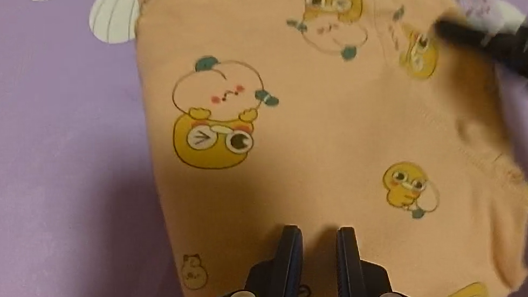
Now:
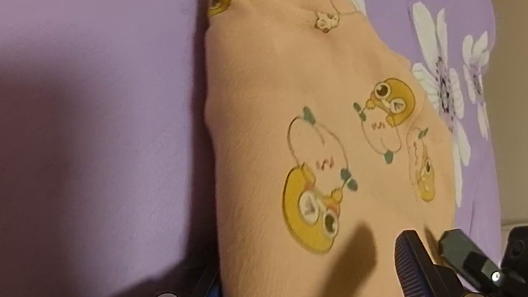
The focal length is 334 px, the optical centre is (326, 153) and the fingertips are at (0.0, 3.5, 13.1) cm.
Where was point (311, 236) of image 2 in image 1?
[208, 158]
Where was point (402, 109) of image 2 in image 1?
[349, 4]
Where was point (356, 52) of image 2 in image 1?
out of view
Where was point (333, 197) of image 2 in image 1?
[242, 118]
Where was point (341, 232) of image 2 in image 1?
[259, 143]
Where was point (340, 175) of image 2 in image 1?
[254, 96]
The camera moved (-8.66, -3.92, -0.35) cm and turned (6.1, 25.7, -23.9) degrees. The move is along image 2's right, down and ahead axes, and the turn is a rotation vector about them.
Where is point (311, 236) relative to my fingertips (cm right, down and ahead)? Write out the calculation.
Same point in image 1: (208, 158)
Lens distortion: small
Corrected for the turn = (208, 158) rotated by (-6.1, -25.7, 23.9) degrees = (0, 98)
Disparity in x = 0 - 311 = -311 px
Pixels from centre = 0 - 326 = -326 px
Depth = (focal length * move right - pixels from centre * move ahead) / disparity = (334 * (-8.66) - (-326) * (-0.35)) / (-311) = (-2892.44 - 114.1) / (-311) = -3006.54 / (-311) = 9.7 cm
Right of the camera = (x - centre x) * depth / focal length = (311 - 326) * 9.7 / 334 = -0.4 cm
Down from the camera = (y - centre y) * depth / focal length = (236 - 153) * 9.7 / 334 = 2.4 cm
Offset = (right, down, depth) - fingertips = (-0.4, 2.4, 9.7) - (0.0, 3.5, 13.1) = (-0.4, -1.1, -3.4) cm
If I closed now, would that point be between the fingertips? no
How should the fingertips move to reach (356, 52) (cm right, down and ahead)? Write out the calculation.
Same point in image 1: out of view, so can't triangulate
Depth by eye ≈ 15.6 cm
Right of the camera ≈ 1.4 cm
Down from the camera ≈ -4.9 cm
Offset = (right, down, depth) - fingertips = (1.4, -4.9, 15.6) - (0.0, 3.5, 13.1) = (1.4, -8.4, 2.5) cm
If I closed now, would that point be between the fingertips? no
